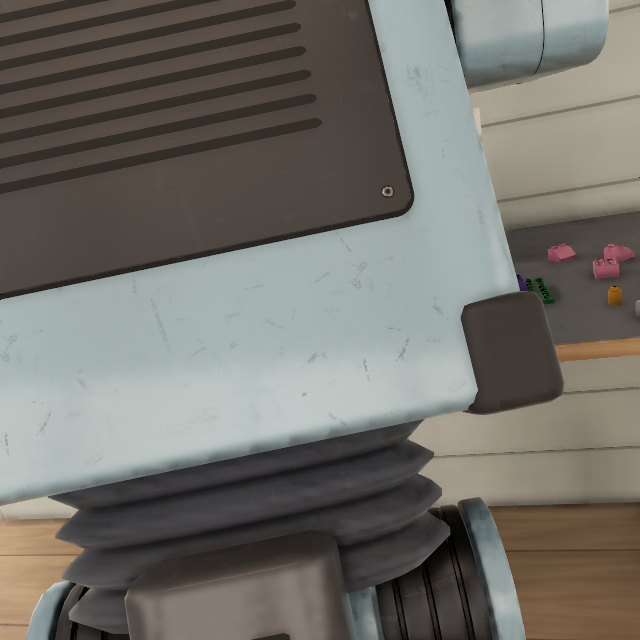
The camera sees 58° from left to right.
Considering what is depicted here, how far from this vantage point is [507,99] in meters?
1.160

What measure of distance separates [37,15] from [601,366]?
1328mm

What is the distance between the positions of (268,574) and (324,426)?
6.9cm

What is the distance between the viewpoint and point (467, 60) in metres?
0.388

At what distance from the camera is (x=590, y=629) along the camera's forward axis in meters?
1.134

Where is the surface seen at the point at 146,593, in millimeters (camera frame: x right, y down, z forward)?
(-77, 122, 255)

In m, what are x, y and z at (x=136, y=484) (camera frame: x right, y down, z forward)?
(-0.095, 0.085, 0.295)

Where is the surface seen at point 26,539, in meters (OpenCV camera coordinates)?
(-0.921, 0.689, 1.792)

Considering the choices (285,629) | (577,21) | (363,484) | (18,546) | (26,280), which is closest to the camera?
(285,629)

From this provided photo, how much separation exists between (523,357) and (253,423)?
0.415 ft

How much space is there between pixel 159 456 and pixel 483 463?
134.9 centimetres

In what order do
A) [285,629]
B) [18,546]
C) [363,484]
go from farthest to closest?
[18,546] → [363,484] → [285,629]

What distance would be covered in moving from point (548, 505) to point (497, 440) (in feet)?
0.753

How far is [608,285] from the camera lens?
0.823 meters

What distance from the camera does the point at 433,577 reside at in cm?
32.8

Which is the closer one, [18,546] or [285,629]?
[285,629]

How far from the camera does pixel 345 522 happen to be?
0.297 meters

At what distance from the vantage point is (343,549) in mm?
304

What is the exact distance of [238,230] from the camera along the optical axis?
27.3cm

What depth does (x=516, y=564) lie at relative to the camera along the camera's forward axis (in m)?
1.321

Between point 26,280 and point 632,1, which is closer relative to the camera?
point 26,280

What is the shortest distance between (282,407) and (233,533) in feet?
0.281

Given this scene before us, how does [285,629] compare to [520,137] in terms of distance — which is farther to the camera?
[520,137]
